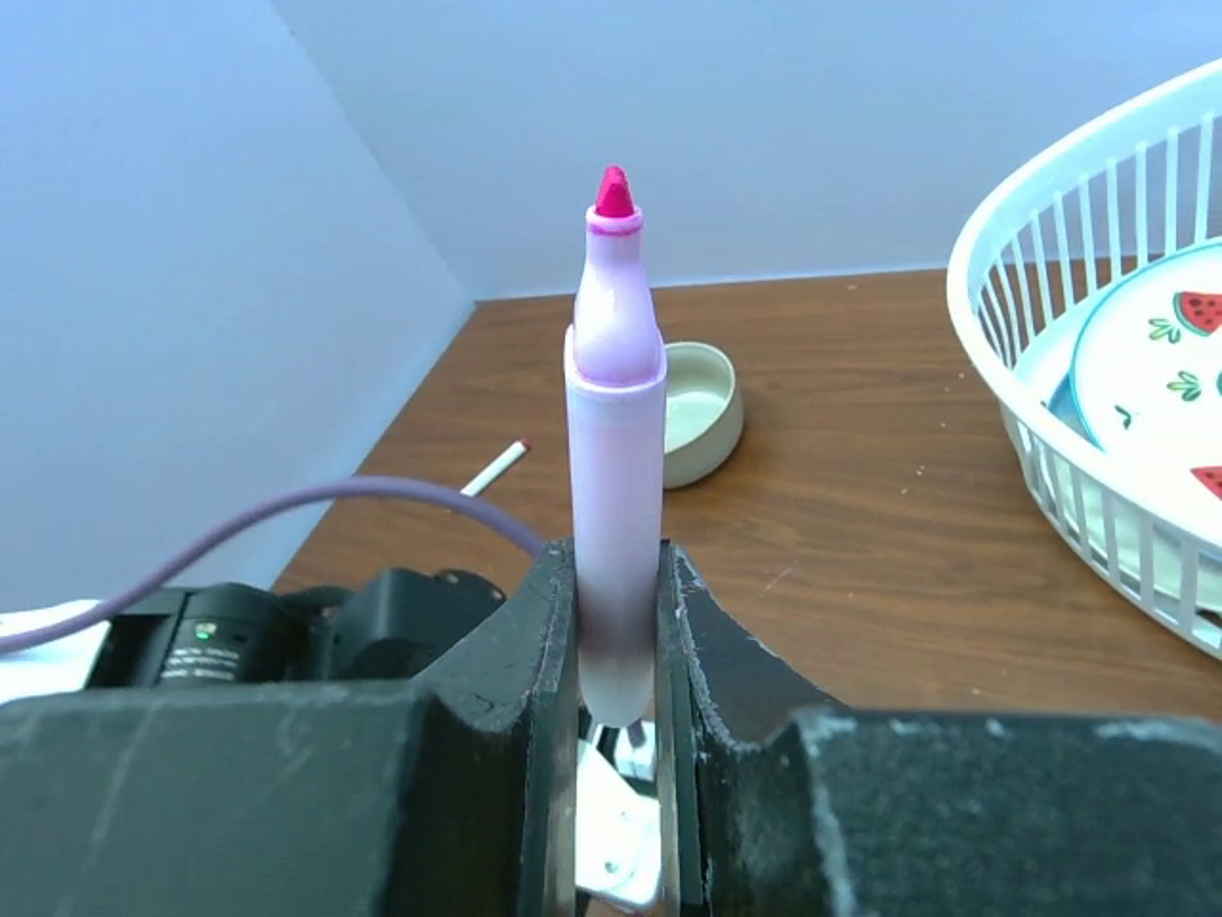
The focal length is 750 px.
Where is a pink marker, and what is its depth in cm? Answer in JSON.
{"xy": [613, 342], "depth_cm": 9.9}
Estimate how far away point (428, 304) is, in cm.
104.0
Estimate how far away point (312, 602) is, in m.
0.360
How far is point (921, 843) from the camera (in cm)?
3.0
